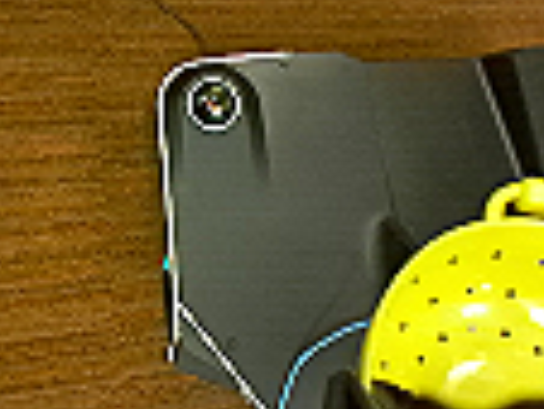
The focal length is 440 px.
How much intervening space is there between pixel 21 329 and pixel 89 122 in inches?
12.97

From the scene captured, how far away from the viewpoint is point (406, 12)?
79.4cm

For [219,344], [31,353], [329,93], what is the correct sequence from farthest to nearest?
[31,353], [329,93], [219,344]

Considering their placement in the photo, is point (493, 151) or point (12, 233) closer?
point (493, 151)

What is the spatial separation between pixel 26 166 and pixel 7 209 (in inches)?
2.75

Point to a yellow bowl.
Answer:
[531, 324]

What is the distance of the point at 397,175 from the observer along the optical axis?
0.50 metres

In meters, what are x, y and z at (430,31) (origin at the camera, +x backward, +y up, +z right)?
(-0.803, 0.322, 0.295)

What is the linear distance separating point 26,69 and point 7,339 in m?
0.41

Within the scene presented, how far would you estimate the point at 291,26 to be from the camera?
75.8cm

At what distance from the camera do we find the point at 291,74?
471 millimetres

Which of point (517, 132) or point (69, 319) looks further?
point (69, 319)

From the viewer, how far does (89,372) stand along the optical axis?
0.67 m

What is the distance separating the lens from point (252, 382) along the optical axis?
1.322ft

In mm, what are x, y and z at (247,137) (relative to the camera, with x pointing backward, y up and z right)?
(-451, 70, -25)

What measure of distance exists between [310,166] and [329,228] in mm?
69

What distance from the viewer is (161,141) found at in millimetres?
432

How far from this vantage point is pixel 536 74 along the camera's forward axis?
52.4 centimetres
